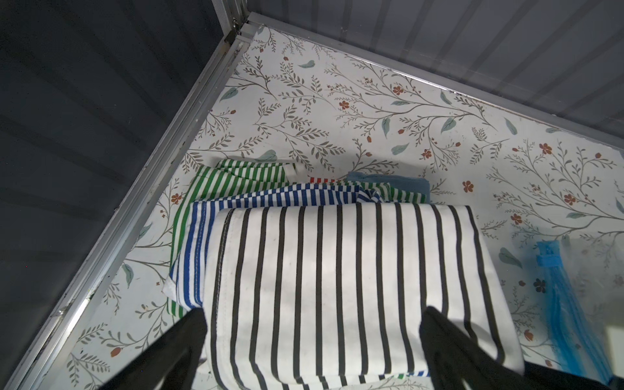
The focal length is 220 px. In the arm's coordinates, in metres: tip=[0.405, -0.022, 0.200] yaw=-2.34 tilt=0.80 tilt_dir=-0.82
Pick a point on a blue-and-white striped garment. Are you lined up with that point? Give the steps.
Blue-and-white striped garment: pixel (183, 289)
Going straight down, the gripper lands at: (306, 298)
Gap right in the image ≈ -0.117 m
Gap up in the image ≈ 0.006 m
Image right, in the arm's axes = (cos(yaw), sin(yaw)) = (cos(-2.34), sin(-2.34)) = (-0.696, -0.718)
Image up, in the arm's axes = (-sin(yaw), cos(yaw)) = (0.718, -0.696)
Move = gap right * image right + gap up * image up = -0.117 * (-0.696, -0.718) + 0.006 * (0.718, -0.696) = (0.086, 0.080) m
Goal = tip + move = (0.405, -0.022) + (0.086, 0.080) = (0.491, 0.058) m
Length of the move = sqrt(0.086^2 + 0.080^2) = 0.117 m
Lined up (within 0.02 m)? 0.117 >= 0.02, so no
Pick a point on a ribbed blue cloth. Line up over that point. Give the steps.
Ribbed blue cloth: pixel (414, 184)
Going straight down, the gripper lands at: (306, 298)
Gap right in the image ≈ 0.132 m
Gap up in the image ≈ 0.112 m
Image right, in the arm's axes = (cos(yaw), sin(yaw)) = (cos(-2.34), sin(-2.34)) = (-0.696, -0.718)
Image up, in the arm's axes = (-sin(yaw), cos(yaw)) = (0.718, -0.696)
Move = gap right * image right + gap up * image up = 0.132 * (-0.696, -0.718) + 0.112 * (0.718, -0.696) = (-0.011, -0.173) m
Goal = tip + move = (0.405, -0.022) + (-0.011, -0.173) = (0.394, -0.195) m
Length of the move = sqrt((-0.011)^2 + (-0.173)^2) = 0.173 m
Lined up before the move (within 0.02 m)? 0.173 >= 0.02, so no
